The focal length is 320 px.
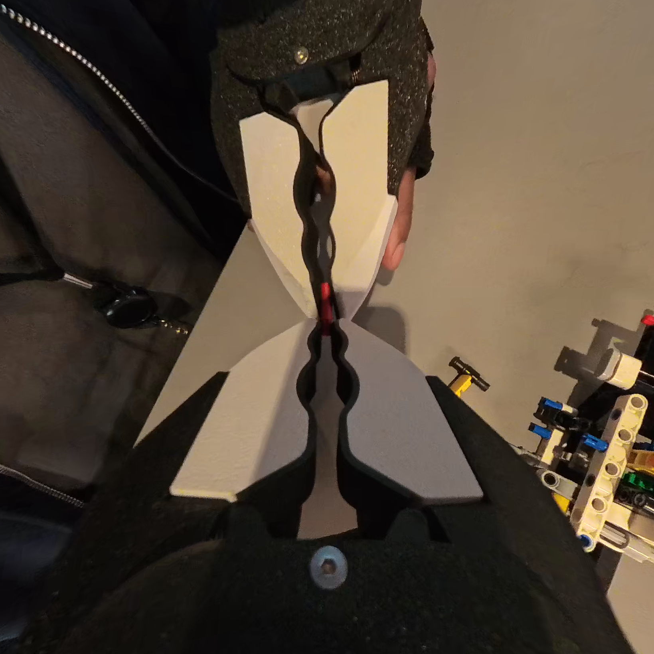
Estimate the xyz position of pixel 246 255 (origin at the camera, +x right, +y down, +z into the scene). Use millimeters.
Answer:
(-58, -51, 236)

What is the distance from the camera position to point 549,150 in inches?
8.82

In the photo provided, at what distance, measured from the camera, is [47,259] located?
0.172m

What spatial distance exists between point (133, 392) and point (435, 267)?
0.217 metres

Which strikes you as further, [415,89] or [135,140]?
[135,140]

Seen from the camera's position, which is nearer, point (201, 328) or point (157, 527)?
point (157, 527)

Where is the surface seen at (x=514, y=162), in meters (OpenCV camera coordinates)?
(0.128, -0.112, 0.226)

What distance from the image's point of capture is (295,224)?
14.0 centimetres

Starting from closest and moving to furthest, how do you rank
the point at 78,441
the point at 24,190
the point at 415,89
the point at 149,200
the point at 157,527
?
the point at 157,527
the point at 415,89
the point at 24,190
the point at 78,441
the point at 149,200

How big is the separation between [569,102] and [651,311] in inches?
6.09

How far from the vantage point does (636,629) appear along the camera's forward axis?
145mm

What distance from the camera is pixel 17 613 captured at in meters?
0.188

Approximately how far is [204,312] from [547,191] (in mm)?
244

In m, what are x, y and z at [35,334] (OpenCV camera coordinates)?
(-0.155, 0.005, 0.172)

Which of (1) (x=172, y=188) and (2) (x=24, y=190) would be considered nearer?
(2) (x=24, y=190)

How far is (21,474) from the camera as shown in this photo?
0.171m

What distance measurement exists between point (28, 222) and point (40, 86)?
0.068 meters

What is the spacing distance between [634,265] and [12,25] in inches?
13.81

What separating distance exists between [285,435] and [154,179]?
210mm

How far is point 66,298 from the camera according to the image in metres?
0.182

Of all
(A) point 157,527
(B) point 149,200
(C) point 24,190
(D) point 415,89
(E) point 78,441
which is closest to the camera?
(A) point 157,527

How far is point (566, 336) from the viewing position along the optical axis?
188 millimetres

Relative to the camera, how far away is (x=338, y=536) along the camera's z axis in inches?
6.89
